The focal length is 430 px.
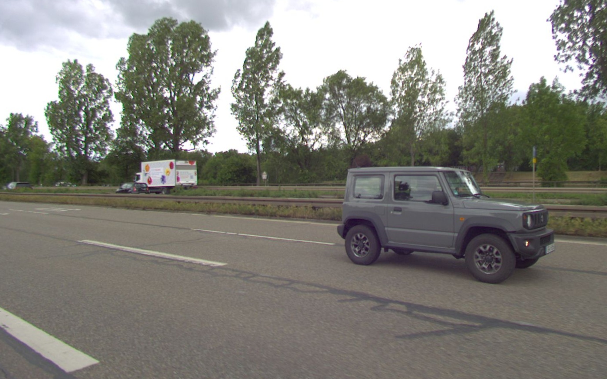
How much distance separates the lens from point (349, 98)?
43.4 meters

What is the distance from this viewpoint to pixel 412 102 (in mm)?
38416

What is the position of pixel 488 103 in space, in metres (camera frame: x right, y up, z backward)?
(14.84, 6.70, -33.31)

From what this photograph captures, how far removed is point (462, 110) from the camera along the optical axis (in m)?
37.3

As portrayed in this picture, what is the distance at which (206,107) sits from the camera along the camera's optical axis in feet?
217

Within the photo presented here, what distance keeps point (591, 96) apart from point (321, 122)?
79.2 feet

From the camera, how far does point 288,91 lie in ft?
158

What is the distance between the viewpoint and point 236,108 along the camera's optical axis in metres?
52.5

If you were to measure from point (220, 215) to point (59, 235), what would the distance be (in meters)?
6.96

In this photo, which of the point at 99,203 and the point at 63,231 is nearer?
the point at 63,231

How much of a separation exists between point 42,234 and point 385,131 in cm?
3983

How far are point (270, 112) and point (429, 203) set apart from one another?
43522 millimetres

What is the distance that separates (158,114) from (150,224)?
156 ft

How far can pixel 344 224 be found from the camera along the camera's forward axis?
7773mm

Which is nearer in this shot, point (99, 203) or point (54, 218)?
point (54, 218)

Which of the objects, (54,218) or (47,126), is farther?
(47,126)

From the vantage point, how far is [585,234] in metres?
9.77

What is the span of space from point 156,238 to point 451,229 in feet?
24.1

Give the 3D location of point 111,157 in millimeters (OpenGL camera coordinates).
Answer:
(-32067, 5376, -75391)

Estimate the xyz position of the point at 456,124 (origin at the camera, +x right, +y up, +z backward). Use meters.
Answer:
(13.21, 5.47, -36.26)

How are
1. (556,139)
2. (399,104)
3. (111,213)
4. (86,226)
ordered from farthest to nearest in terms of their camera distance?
(399,104), (556,139), (111,213), (86,226)

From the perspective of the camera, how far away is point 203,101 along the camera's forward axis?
213 feet

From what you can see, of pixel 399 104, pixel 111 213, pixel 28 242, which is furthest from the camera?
pixel 399 104
